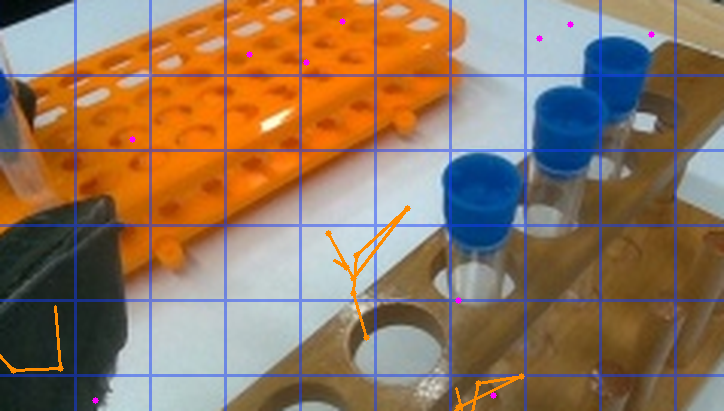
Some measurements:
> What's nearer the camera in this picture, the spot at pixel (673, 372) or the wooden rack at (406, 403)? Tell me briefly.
The wooden rack at (406, 403).
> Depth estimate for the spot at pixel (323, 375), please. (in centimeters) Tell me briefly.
I'd estimate 15.3 centimeters.
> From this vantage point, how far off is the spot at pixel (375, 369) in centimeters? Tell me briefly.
It's 25.2 centimeters away.
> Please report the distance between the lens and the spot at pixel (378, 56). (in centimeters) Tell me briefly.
Estimated at 32.3 centimeters.
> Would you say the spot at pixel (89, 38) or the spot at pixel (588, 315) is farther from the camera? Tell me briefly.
The spot at pixel (89, 38) sits farther back.
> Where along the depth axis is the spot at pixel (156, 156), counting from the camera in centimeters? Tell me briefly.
The spot at pixel (156, 156) sits about 28.8 centimeters away.
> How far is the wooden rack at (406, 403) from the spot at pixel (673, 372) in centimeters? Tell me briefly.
Looks like 12.2 centimeters.
